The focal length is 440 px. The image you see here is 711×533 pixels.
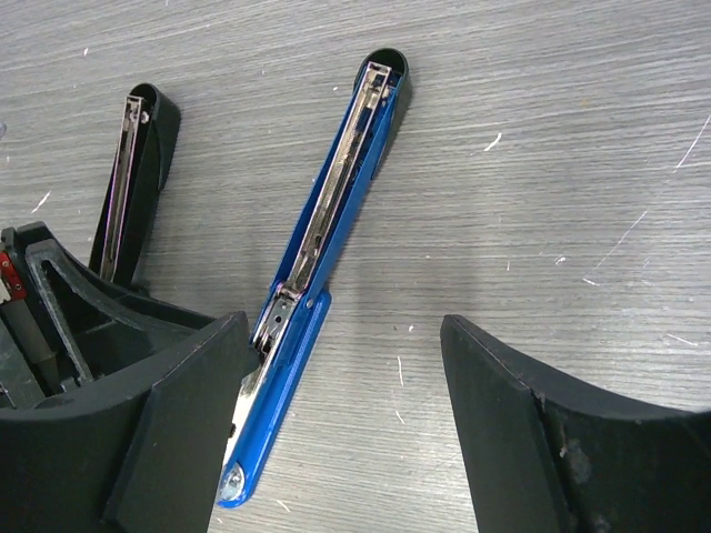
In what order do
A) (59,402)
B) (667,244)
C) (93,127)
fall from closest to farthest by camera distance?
(59,402), (667,244), (93,127)

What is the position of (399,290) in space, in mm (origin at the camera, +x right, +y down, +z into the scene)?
(29, 11, 251)

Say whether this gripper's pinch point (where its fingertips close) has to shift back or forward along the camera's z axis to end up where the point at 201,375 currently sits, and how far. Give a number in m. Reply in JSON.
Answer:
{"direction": "back", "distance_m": 0.043}

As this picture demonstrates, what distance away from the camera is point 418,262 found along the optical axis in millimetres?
249

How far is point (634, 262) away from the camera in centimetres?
21.4

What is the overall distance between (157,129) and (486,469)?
0.280 m

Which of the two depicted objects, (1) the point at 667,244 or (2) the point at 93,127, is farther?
(2) the point at 93,127

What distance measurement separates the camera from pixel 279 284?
0.247 metres

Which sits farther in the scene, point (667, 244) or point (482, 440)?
point (667, 244)

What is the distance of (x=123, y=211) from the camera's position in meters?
0.284

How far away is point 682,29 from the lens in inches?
8.35

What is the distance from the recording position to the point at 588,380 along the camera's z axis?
0.219 m

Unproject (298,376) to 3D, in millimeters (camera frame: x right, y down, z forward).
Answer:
(-31, 64, 265)

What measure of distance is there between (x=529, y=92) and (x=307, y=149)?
0.431ft

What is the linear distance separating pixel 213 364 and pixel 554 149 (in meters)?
0.204

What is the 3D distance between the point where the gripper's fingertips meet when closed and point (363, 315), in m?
0.109

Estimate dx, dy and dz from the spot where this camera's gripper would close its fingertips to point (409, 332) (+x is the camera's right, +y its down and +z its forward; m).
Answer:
(0.036, 0.017, 0.099)

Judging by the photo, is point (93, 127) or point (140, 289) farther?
point (93, 127)

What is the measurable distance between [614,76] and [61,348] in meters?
0.288

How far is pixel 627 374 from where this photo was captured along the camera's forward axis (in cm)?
21.3

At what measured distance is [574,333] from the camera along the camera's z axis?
8.72 inches

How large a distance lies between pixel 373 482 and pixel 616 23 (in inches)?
11.00

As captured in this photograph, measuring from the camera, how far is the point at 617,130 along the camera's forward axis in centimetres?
21.9

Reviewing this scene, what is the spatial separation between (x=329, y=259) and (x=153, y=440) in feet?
0.570

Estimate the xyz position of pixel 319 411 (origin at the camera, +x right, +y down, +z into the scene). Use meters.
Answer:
(-0.018, 0.085, 0.264)

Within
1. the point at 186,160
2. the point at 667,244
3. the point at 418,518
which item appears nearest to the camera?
the point at 667,244

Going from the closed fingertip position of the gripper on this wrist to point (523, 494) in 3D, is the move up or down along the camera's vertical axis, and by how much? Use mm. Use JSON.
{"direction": "down", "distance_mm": 24}
